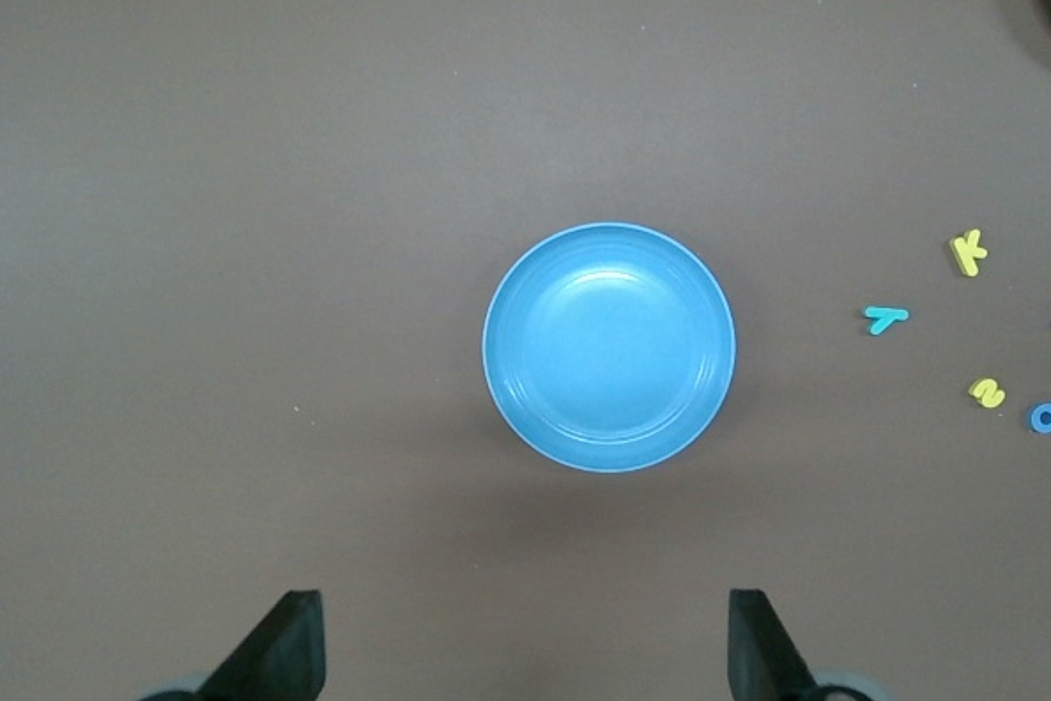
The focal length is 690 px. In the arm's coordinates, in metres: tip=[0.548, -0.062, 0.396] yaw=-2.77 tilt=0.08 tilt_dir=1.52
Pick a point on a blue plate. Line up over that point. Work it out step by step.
Blue plate: at (607, 330)
Where the gripper would land: (574, 345)
Offset right in the image ≈ 0.027 m
Offset up in the image ≈ 0.012 m
Image right, in the arm's axes = (cos(yaw), sin(yaw)) = (cos(-2.77), sin(-2.77)) = (-0.932, -0.363)
Image up, in the arm's axes = (-sin(yaw), cos(yaw)) = (0.363, -0.932)
Move = offset right × image right + offset up × image up = 0.027 × (-0.932, -0.363) + 0.012 × (0.363, -0.932) = (-0.021, -0.021) m
New position = tip + move = (0.548, -0.062) + (-0.021, -0.021) = (0.527, -0.083) m
Distance to move = √((-0.021)² + (-0.021)²) = 0.030 m
Already lined up (within 0.02 m)? 0.030 ≥ 0.02, so no
